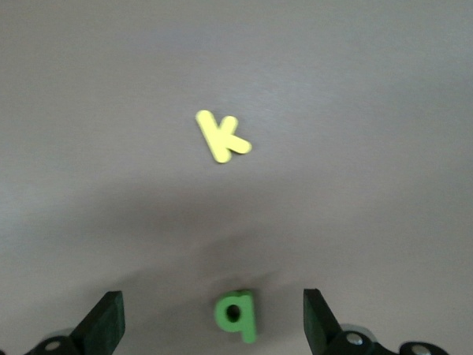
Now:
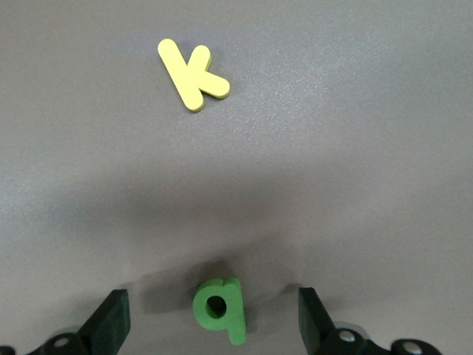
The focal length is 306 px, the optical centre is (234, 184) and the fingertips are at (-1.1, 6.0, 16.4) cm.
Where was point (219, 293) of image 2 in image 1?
[235, 303]
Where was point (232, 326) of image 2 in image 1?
[245, 328]
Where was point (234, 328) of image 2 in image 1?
[247, 329]
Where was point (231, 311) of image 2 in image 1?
[244, 316]
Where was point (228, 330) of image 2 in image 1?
[241, 332]
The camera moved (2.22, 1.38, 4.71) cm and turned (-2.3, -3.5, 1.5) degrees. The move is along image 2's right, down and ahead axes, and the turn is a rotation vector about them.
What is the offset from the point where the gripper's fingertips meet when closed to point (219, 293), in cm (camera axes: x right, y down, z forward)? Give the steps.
Match in image 1: (235, 303)
Lens distortion: small
Without the rotation = (235, 303) rotated by (2.3, 3.5, -1.5) degrees = (256, 289)
Shift in x = 256 - 219 = 37 px
Pixels from centre = 256 - 234 = 22 px
Depth = (focal length * move right - pixels from centre * move ahead) / shift = (306 * 2.22 - 22 * 4.71) / 37 = (679.32 - 103.62) / 37 = 575.7 / 37 = 15.6 cm
Right of the camera = (x - centre x) * depth / focal length = (219 - 234) * 15.6 / 306 = -0.8 cm
Down from the camera = (y - centre y) * depth / focal length = (293 - 184) * 15.6 / 306 = 5.6 cm
Offset = (right, down, depth) - fingertips = (-0.8, 5.6, 15.6) - (-1.1, 6.0, 16.4) = (0.3, -0.4, -0.8) cm
Would closing now pinch that exact spot? yes
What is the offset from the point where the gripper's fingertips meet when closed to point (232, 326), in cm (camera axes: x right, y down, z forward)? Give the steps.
Match in image 1: (245, 328)
Lens distortion: small
Without the rotation = (245, 328) rotated by (2.3, 3.5, -1.5) degrees = (267, 313)
Shift in x = 267 - 232 = 35 px
Pixels from centre = 267 - 234 = 33 px
Depth = (focal length * move right - pixels from centre * move ahead) / shift = (306 * 2.22 - 33 * 4.71) / 35 = (679.32 - 155.43) / 35 = 523.89 / 35 = 15.0 cm
Right of the camera = (x - centre x) * depth / focal length = (232 - 234) * 15.0 / 306 = -0.1 cm
Down from the camera = (y - centre y) * depth / focal length = (326 - 184) * 15.0 / 306 = 7.0 cm
Offset = (right, down, depth) - fingertips = (-0.1, 7.0, 15.0) - (-1.1, 6.0, 16.4) = (1.0, 1.0, -1.4) cm
Would closing now pinch that exact spot? yes
